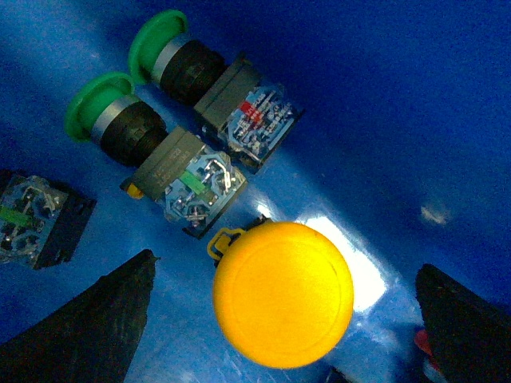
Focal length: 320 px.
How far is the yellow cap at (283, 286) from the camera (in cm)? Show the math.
Real size ≈ 3.7 cm
Endpoints: (283, 223), (283, 367)
Size in pixels = 367 − 223 = 144 px
Distance = focal length × real size ÷ size in pixels = 320 × 3.7 ÷ 144 = 8.2 cm
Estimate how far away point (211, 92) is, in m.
0.138
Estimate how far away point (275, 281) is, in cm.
8.0
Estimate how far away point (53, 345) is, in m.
0.063
